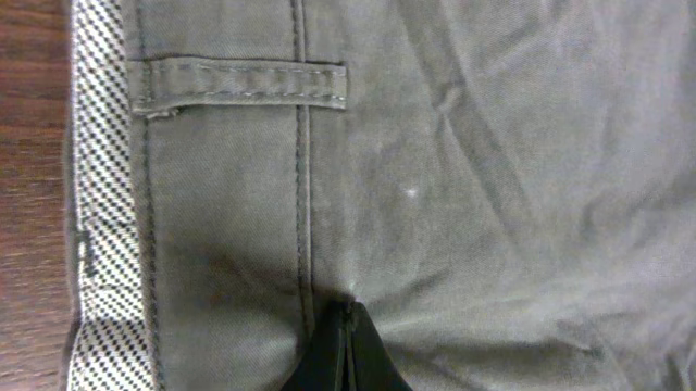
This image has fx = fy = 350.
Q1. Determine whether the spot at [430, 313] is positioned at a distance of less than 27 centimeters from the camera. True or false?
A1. True.

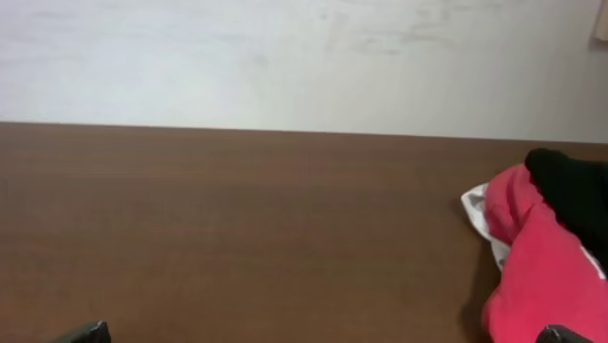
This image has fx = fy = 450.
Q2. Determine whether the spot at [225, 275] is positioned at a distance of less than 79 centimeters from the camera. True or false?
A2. True.

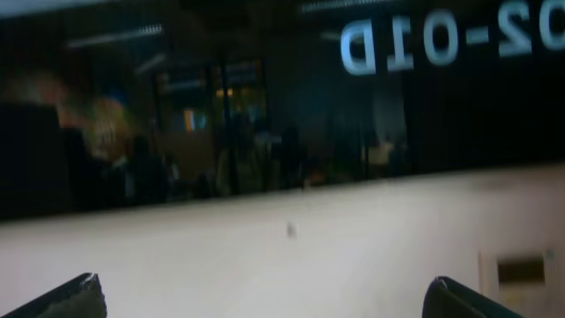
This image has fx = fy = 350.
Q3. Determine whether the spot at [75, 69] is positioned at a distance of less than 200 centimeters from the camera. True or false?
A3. True.

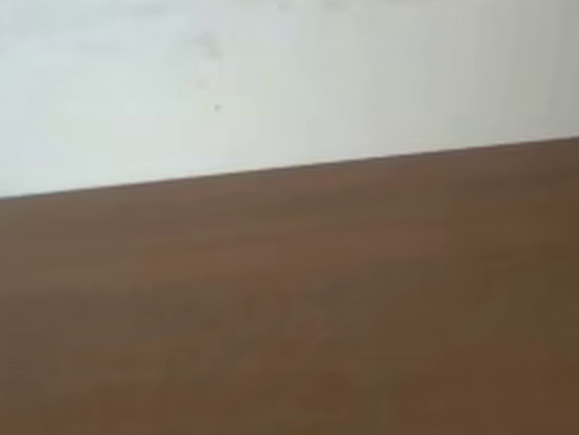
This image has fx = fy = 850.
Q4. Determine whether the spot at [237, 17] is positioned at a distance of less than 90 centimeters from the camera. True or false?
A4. True.

